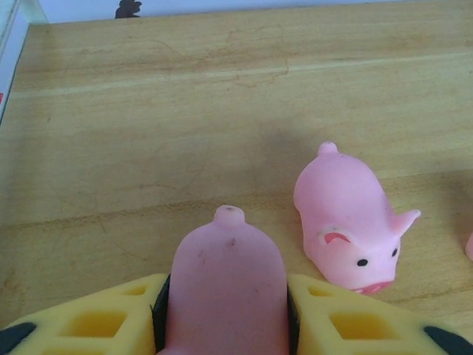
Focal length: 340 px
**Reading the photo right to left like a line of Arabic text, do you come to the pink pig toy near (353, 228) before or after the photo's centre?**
Before.

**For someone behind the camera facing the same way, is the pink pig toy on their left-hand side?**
No.

